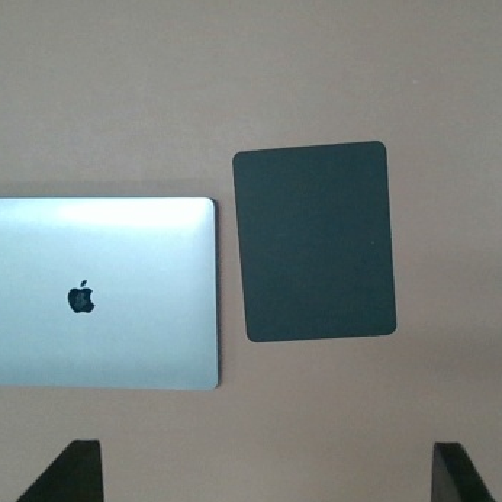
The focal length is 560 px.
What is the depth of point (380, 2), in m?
0.581
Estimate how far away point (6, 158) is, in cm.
61.8
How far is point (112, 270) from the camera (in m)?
0.614
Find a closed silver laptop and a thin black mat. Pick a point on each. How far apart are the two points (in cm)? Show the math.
Closed silver laptop: at (79, 293), depth ≈ 61.9 cm
Thin black mat: at (315, 241), depth ≈ 60.8 cm
Gap in the image plane ≈ 26.7 cm
Depth gap = 61.9 - 60.8 = 1.1 cm
Straight-line distance = sqrt(gap in the image plane^2 + depth gap^2) = sqrt(26.7^2 + 1.1^2) = 26.7 cm
